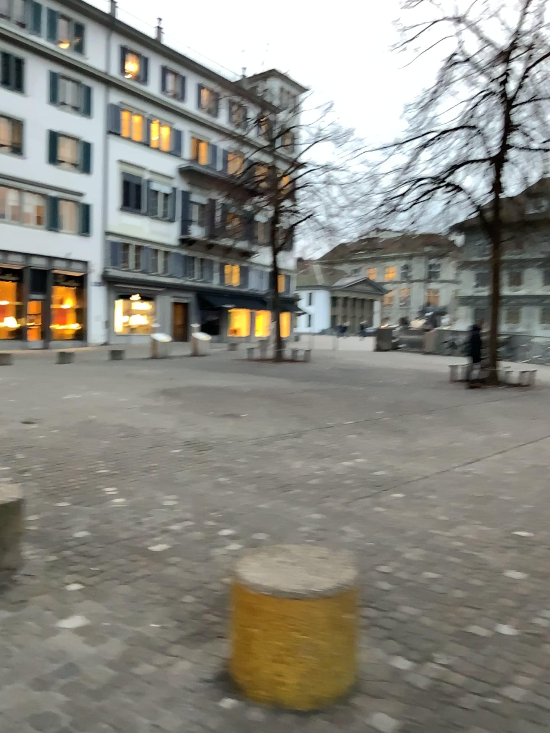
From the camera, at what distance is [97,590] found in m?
3.05

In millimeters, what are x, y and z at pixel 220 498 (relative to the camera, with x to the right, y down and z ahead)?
(-402, 1056, 4621)

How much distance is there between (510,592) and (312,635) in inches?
62.1

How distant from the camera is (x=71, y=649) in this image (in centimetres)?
250

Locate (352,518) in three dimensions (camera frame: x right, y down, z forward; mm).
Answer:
(550, 1121, 4289)

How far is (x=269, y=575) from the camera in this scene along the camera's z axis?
230cm

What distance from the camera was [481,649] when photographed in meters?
2.58

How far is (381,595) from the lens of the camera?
3.10 metres

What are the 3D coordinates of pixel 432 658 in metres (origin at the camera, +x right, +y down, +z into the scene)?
(0.65, 1.22, 2.50)

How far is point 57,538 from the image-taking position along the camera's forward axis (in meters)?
3.69

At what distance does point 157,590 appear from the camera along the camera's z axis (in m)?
3.07

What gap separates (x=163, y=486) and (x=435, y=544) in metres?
2.17

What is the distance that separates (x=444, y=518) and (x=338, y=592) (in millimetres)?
2463

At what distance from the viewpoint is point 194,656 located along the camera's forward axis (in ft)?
8.13

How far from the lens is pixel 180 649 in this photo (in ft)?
8.26
